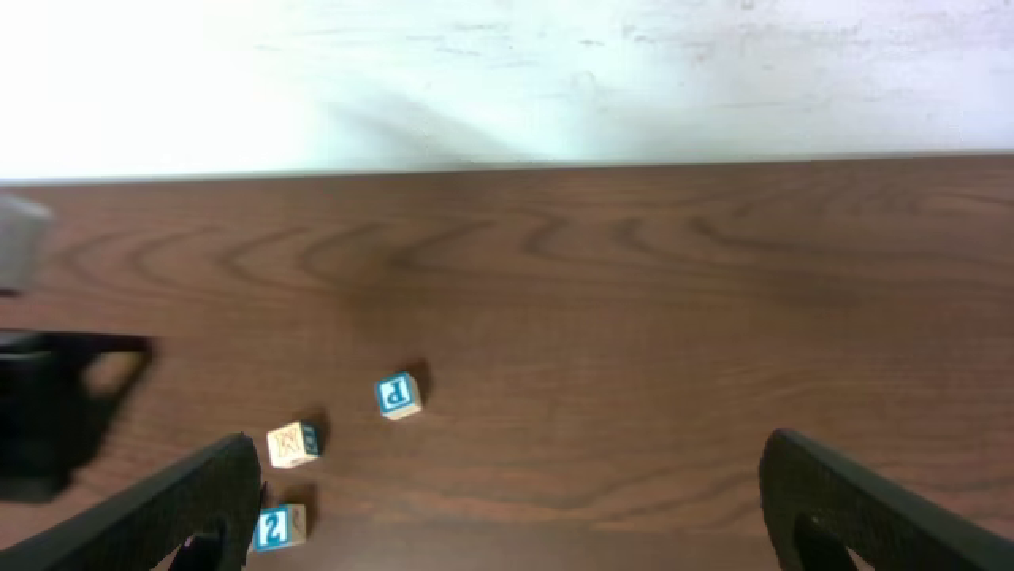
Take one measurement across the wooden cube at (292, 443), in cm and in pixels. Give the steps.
True size ≈ 3.5 cm
Edge pixels: (286, 425), (299, 464)
Size in the image = sqrt((299 - 286)^2 + (464 - 425)^2) = 41 px
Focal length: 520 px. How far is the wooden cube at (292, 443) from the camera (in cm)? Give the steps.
Distance from the camera = focal length * true size / size in the image = 520 * 3.5 / 41 = 44.4 cm
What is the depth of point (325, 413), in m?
0.48
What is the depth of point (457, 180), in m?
0.56
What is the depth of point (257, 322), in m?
0.52
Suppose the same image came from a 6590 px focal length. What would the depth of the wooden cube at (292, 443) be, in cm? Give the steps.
Distance from the camera = focal length * true size / size in the image = 6590 * 3.5 / 41 = 562.6 cm
